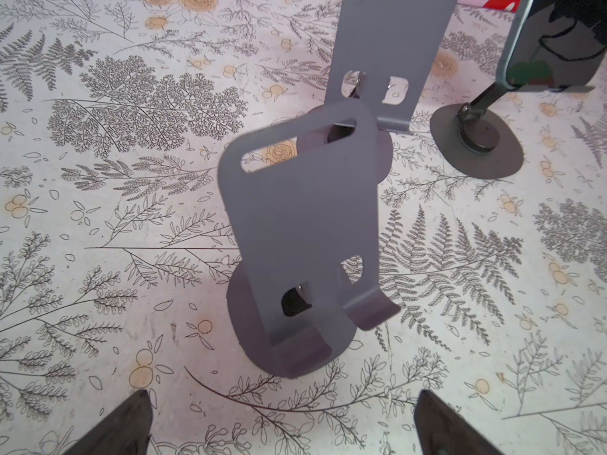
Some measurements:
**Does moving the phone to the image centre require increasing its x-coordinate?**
no

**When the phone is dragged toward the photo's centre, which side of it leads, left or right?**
left

